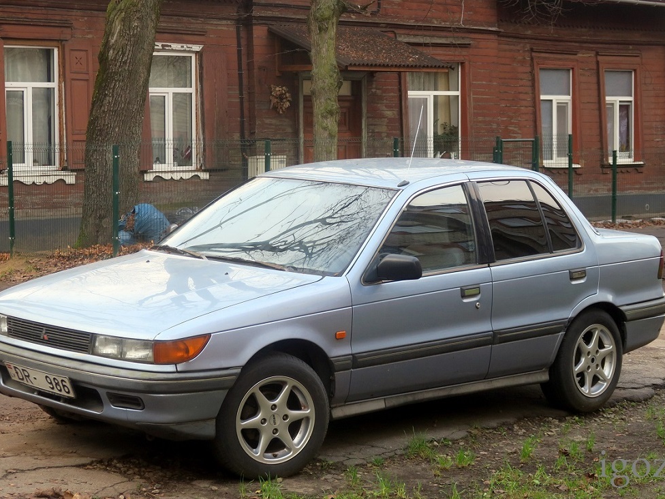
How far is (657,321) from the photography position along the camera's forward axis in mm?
7003

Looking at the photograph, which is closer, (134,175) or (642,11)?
(134,175)

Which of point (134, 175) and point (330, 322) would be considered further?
point (134, 175)

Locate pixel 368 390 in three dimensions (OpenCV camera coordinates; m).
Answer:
(0.19, 0.76, 5.41)

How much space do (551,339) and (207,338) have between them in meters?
2.56

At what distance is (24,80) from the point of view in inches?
653

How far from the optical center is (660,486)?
520cm

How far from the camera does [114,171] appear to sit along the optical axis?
13844mm

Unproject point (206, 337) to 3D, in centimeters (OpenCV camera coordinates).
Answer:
(-59, 41, 465)

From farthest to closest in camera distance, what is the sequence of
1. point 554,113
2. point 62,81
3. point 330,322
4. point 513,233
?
1. point 554,113
2. point 62,81
3. point 513,233
4. point 330,322

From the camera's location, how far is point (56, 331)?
15.8 feet

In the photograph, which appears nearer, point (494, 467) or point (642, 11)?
point (494, 467)

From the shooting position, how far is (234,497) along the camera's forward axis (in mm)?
4678

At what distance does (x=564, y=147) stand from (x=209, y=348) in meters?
18.8

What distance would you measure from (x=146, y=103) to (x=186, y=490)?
13895 millimetres

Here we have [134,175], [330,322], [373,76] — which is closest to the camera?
[330,322]

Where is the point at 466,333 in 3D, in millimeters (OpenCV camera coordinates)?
(773, 486, 5802)

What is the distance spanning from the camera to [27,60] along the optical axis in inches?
655

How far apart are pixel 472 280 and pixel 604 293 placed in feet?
3.99

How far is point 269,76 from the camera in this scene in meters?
19.0

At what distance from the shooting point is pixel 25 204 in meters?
15.2

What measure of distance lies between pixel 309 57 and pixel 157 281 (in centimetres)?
1422

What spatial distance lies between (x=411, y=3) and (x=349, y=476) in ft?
57.5
